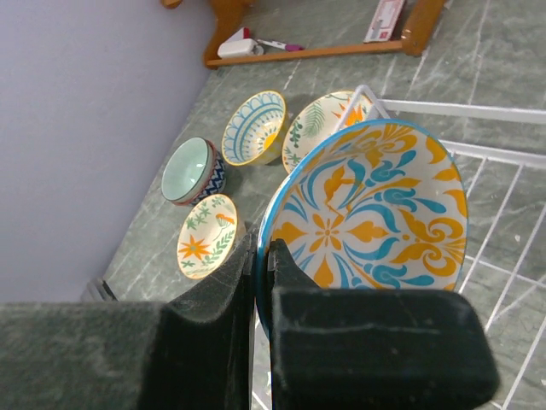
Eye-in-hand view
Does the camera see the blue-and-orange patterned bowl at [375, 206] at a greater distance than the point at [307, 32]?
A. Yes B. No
B
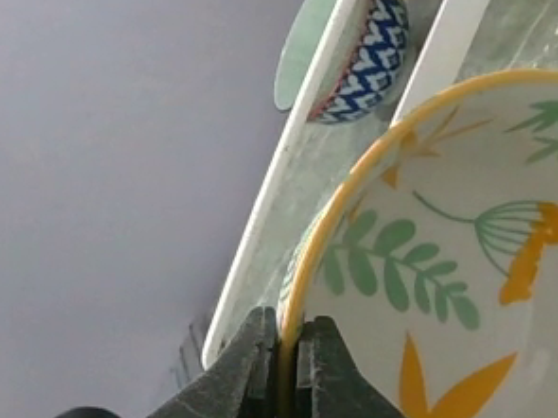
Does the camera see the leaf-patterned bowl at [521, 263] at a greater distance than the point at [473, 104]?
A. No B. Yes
B
